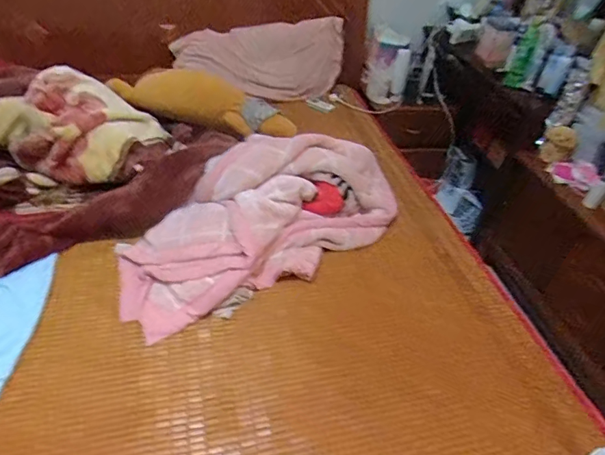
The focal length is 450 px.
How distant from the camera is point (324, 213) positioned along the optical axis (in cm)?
129.5

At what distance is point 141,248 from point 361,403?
66.0 cm

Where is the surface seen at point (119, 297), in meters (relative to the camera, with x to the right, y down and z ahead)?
(-0.429, 0.164, 1.048)

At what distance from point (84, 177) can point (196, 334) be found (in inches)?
24.89

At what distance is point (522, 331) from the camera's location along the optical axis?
3.801 feet

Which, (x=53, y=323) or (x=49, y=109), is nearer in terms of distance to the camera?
(x=53, y=323)

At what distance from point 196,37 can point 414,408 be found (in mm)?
1707

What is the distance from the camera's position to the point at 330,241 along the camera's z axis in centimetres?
124.3

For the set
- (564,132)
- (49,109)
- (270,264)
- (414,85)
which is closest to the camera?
(270,264)

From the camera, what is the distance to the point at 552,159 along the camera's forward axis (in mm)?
1815

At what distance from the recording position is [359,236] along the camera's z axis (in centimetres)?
129.4

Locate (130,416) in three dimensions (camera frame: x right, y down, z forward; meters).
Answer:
(-0.333, 0.364, 0.865)

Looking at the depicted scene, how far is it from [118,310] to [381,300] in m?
0.658

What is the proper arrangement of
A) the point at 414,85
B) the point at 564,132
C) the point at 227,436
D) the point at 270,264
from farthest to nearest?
the point at 414,85
the point at 564,132
the point at 270,264
the point at 227,436

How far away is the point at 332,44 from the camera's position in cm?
187.4

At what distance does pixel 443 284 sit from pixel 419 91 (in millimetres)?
1216

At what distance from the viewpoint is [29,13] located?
177.0 cm

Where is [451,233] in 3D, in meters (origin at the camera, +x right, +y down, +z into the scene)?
(0.474, 0.019, 1.425)

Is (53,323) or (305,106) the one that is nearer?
(53,323)

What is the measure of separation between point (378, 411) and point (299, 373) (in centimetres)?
18.1

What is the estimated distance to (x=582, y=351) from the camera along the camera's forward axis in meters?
1.477

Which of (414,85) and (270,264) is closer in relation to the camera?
(270,264)

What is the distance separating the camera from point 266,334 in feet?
3.388
